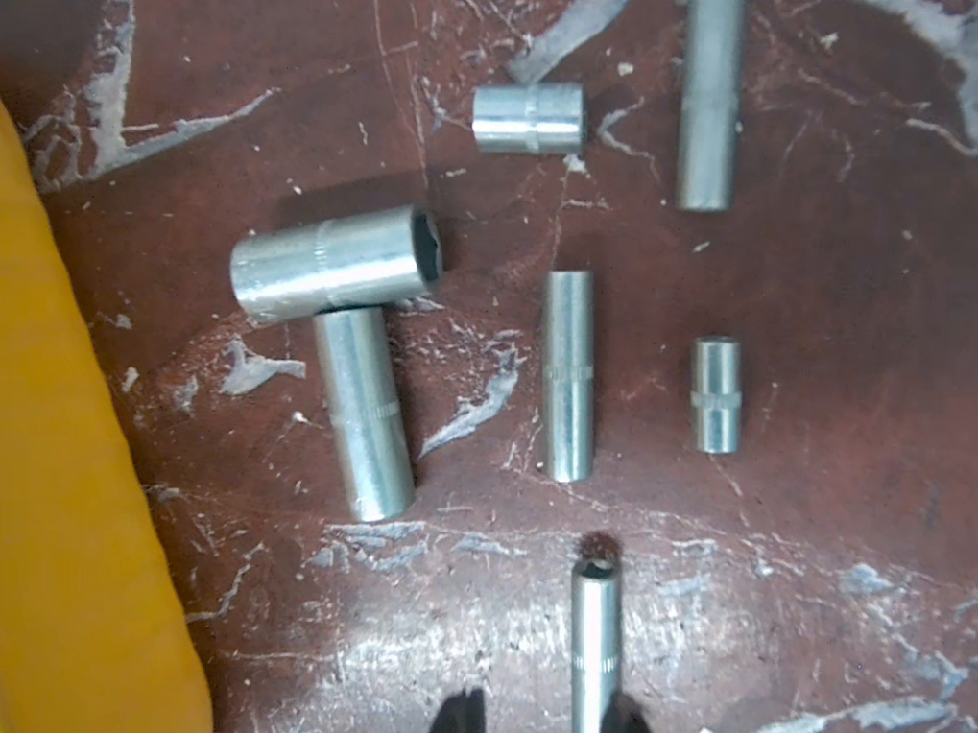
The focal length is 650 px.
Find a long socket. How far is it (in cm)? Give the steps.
Location: (348, 334)
Endpoints: (345, 309), (384, 519)
Apparent size = sqrt((384 - 345)^2 + (519 - 309)^2) = 214 px
Real size: about 4.8 cm
Distance from the camera = focal length * real size / apparent size = 650 * 4.8 / 214 = 14.6 cm
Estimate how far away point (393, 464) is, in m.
0.159
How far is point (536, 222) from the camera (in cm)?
15.7
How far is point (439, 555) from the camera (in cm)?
17.4
